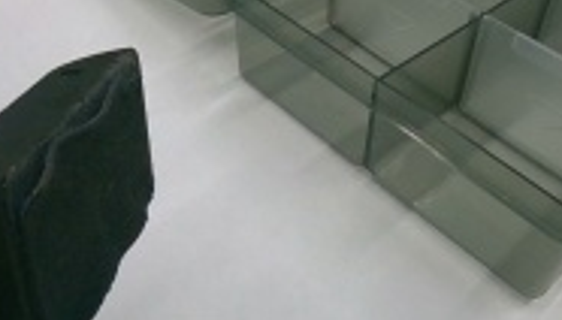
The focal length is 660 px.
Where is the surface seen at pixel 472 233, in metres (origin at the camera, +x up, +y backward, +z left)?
(-0.021, -0.181, -0.054)

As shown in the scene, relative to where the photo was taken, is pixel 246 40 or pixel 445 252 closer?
pixel 445 252

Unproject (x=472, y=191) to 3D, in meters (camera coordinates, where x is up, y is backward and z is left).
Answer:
(-0.009, -0.173, -0.052)

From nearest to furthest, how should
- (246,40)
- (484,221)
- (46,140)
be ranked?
1. (46,140)
2. (484,221)
3. (246,40)

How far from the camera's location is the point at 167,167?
0.210m

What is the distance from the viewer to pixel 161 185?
20.5 cm

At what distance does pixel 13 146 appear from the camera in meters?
0.076

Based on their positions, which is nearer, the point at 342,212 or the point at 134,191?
the point at 134,191

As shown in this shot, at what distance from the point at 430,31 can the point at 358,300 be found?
0.313ft

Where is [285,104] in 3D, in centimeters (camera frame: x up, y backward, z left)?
(1.9, -22.4, -0.2)

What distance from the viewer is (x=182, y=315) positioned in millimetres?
176

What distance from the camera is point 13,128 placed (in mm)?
80

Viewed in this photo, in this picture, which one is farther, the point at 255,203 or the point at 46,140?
the point at 255,203

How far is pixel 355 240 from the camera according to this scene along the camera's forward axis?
0.192m

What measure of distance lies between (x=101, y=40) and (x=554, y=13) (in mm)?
168

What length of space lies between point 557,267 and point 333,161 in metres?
0.077

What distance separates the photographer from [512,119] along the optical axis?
8.21 inches

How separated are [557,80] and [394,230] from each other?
0.219 ft

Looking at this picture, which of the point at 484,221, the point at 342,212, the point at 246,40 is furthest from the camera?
the point at 246,40

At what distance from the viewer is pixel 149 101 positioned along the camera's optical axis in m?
0.230

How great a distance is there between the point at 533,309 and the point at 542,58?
73 millimetres

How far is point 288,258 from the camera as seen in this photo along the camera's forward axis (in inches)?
7.39

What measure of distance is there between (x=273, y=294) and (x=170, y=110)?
79 mm
